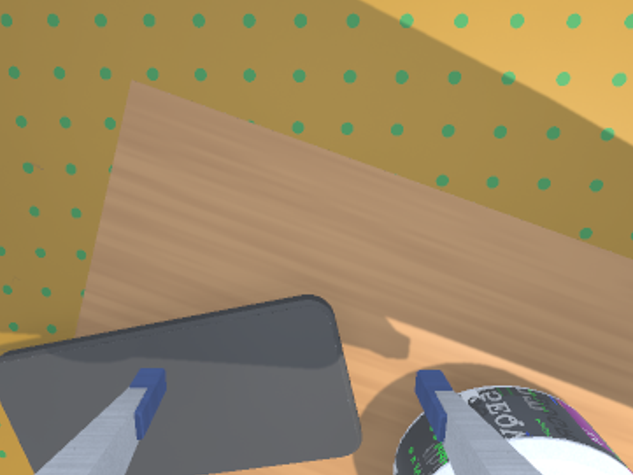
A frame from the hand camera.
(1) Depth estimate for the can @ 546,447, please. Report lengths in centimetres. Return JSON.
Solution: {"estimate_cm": 13.7}
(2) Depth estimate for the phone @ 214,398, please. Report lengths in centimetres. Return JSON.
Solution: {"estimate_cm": 16.3}
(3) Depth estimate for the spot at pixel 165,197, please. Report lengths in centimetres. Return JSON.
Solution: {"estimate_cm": 14.7}
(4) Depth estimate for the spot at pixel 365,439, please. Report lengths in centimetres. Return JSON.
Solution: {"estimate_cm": 17.8}
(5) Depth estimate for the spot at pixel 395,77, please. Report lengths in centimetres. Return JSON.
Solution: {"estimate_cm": 13.4}
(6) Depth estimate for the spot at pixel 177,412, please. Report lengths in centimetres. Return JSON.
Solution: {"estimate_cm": 16.6}
